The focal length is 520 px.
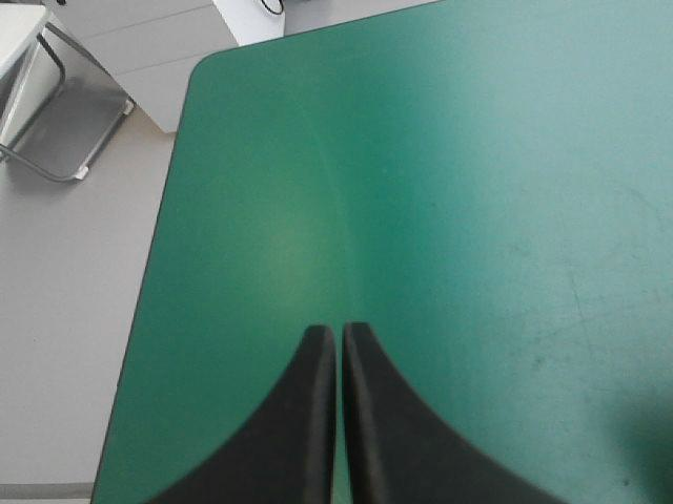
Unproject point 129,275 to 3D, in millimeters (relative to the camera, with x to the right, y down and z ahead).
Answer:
(-653, 159, 1685)

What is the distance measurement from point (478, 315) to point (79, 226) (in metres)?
1.793

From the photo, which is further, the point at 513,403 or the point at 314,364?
the point at 513,403

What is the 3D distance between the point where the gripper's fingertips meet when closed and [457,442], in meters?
0.050

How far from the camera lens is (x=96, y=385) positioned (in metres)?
1.521

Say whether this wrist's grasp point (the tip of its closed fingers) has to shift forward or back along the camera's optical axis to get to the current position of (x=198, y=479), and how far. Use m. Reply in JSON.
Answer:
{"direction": "back", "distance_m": 0.057}

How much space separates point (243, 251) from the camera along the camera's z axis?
443 millimetres

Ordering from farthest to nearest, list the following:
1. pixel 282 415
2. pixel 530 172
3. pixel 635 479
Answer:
pixel 530 172, pixel 635 479, pixel 282 415

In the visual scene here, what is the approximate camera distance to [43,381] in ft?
5.182

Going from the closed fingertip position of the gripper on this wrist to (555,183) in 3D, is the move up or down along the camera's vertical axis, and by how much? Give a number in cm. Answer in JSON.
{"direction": "up", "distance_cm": 6.4}

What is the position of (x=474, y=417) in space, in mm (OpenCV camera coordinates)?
(90, 122, 333)

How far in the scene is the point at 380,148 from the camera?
0.455 meters

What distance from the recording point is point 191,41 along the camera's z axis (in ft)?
5.204

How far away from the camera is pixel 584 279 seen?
354 mm

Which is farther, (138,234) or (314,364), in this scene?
(138,234)

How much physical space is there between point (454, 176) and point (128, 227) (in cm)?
158.1

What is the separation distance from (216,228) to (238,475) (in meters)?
0.411

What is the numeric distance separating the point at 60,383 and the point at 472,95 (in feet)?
5.099

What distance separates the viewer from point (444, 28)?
19.70 inches

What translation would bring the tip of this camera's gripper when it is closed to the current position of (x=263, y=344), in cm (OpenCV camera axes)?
(-5.4, 5.9, 27.8)

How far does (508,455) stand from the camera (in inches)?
12.55

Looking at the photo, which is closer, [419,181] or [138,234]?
[419,181]

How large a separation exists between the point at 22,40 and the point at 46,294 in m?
0.825

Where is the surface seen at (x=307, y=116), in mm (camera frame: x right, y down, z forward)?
(-24, -106, 498)

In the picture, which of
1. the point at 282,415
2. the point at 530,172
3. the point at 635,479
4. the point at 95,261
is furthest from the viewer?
the point at 95,261

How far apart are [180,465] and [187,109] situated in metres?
0.347

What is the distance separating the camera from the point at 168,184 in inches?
19.94
